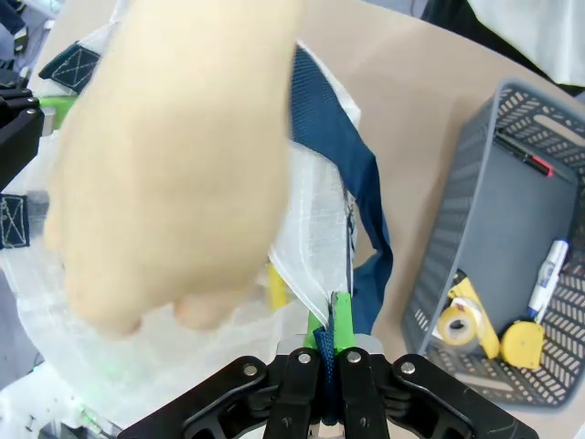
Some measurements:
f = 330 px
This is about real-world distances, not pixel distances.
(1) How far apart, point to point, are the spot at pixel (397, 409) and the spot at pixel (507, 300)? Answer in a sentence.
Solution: The Euclidean distance from the spot at pixel (397, 409) to the spot at pixel (507, 300) measures 0.384 metres.
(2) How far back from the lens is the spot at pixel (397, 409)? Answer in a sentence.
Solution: The depth at the spot at pixel (397, 409) is 0.086 metres.
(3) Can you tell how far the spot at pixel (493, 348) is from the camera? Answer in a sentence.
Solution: The range from the camera to the spot at pixel (493, 348) is 0.359 metres.
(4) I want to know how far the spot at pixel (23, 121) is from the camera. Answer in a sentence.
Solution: The distance from the camera to the spot at pixel (23, 121) comes out to 0.115 metres.
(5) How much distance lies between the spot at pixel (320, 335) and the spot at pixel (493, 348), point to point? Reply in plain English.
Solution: Straight-line distance, the spot at pixel (320, 335) to the spot at pixel (493, 348): 0.377 metres.
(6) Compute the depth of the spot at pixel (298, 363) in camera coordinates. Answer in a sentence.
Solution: From where the picture was taken, the spot at pixel (298, 363) is about 0.092 metres away.
